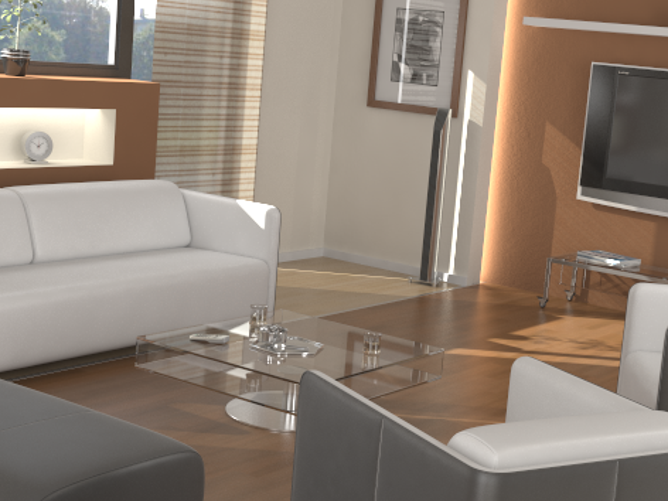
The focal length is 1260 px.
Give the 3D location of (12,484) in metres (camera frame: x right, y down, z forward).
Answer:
(-0.84, 0.62, 3.39)

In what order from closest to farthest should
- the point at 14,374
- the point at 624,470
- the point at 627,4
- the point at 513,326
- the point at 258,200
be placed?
1. the point at 624,470
2. the point at 14,374
3. the point at 513,326
4. the point at 627,4
5. the point at 258,200

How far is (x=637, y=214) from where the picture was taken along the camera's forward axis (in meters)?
7.83

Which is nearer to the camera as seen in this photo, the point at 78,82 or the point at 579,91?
the point at 78,82

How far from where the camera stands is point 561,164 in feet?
26.7

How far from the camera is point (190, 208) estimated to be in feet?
22.7

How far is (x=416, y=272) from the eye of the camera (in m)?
8.58

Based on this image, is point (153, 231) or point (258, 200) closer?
point (153, 231)

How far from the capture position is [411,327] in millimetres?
7012

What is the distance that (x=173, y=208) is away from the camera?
6.83 m

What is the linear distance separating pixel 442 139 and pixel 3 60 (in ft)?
9.22

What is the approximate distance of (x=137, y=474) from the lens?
3588 millimetres

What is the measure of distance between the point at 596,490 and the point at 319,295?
492 centimetres

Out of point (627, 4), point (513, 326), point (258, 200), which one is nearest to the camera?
point (513, 326)

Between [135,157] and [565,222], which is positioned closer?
[135,157]

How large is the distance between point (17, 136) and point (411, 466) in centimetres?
461

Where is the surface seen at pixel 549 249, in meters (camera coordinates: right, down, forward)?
(1.43, 0.00, 8.24)

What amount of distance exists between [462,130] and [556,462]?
5602 millimetres

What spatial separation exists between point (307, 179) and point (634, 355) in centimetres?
407

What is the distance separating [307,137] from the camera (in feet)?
28.7

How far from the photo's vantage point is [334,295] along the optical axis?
7737 millimetres

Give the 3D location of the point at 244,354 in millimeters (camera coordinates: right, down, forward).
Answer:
(-349, 409, 4979)

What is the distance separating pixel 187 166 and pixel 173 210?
1.04 meters
